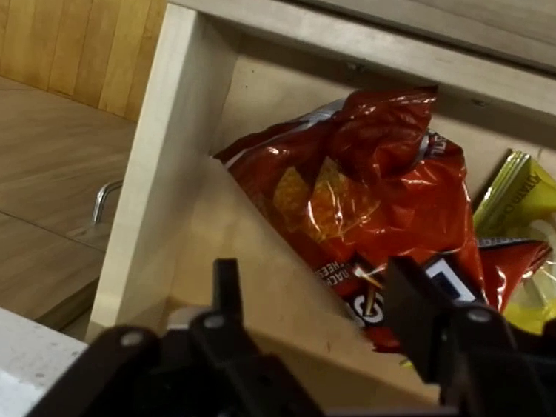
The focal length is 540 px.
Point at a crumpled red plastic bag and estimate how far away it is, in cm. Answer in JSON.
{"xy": [374, 195], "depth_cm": 23.4}
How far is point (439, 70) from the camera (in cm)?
18.7
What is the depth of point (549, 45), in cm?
17.3
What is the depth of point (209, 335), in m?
0.120
